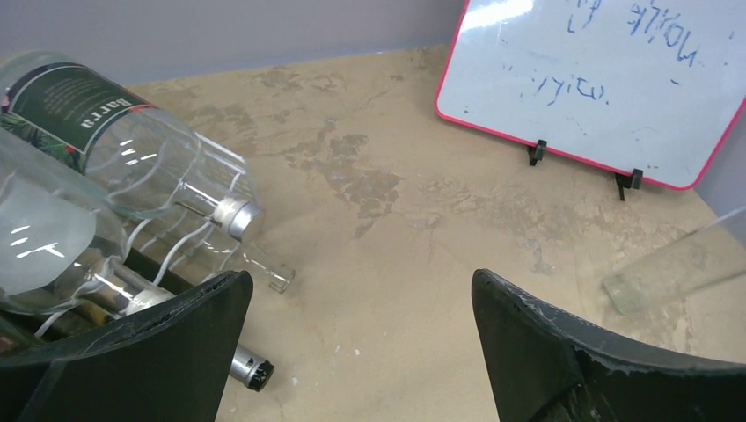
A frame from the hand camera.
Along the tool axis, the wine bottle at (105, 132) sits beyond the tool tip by 15.4 cm.
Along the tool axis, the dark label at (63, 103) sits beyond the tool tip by 17.1 cm.
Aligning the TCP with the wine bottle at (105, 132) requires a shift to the left.
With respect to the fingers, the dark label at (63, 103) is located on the left.
